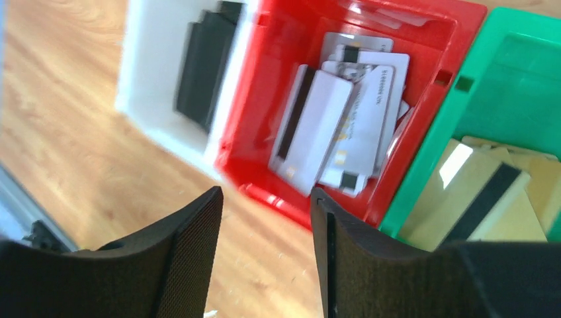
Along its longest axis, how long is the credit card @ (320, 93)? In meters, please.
0.100 m
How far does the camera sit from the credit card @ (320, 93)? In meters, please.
0.231 m
